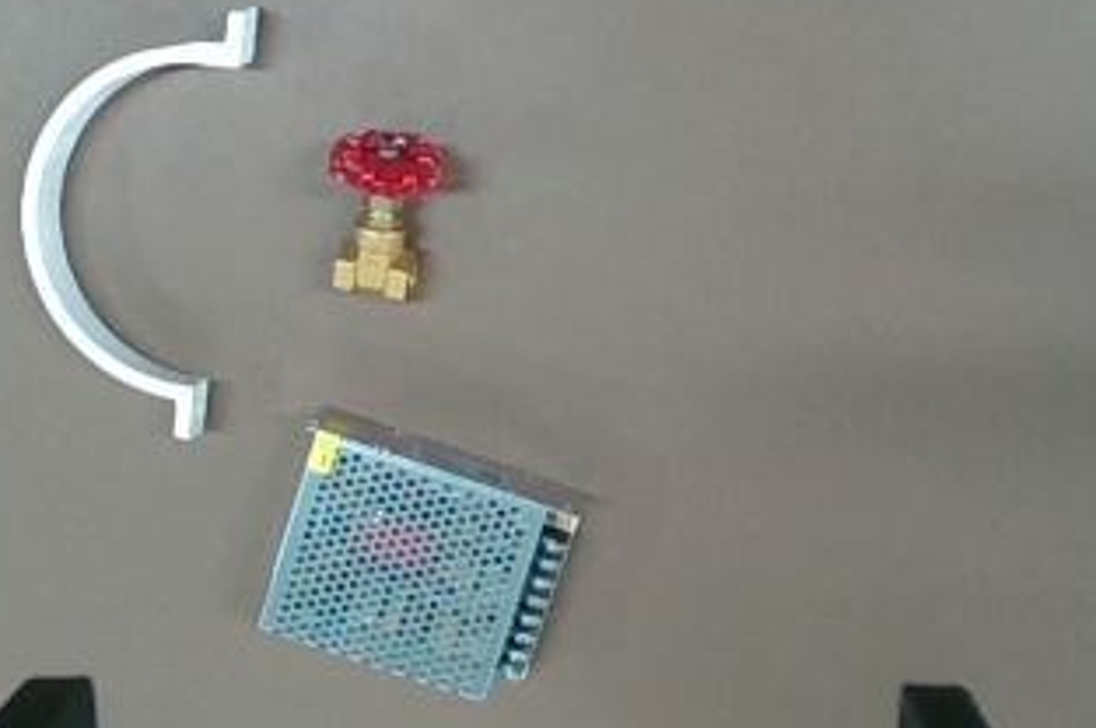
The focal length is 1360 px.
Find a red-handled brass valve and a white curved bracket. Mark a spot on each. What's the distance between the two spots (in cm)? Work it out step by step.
Red-handled brass valve: pixel (397, 169), depth ≈ 59.0 cm
White curved bracket: pixel (85, 327), depth ≈ 62.5 cm
Offset in the image plane ≈ 16.5 cm
Depth offset = 62.5 - 59.0 = 3.5 cm
Straight-line distance = sqrt(offset in the image plane^2 + depth offset^2) = sqrt(16.5^2 + 3.5^2) = 16.9 cm
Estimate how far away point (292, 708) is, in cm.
66.1
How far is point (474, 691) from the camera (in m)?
0.627
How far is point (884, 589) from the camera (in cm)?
64.0
